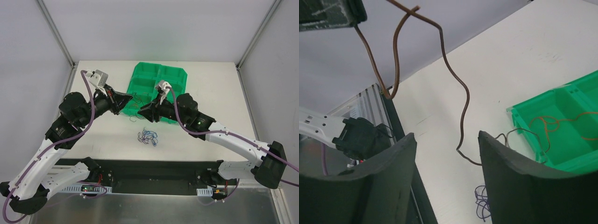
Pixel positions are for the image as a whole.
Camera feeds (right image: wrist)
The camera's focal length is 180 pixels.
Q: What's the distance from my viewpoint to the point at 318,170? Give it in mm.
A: 561 millimeters, roughly.
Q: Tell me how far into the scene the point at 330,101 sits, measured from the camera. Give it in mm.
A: Looks like 685 millimeters.
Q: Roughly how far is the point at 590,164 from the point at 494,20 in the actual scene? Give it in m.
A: The distance is about 0.646 meters.
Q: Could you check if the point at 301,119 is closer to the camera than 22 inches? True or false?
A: True.
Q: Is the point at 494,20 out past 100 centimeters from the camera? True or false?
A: False.
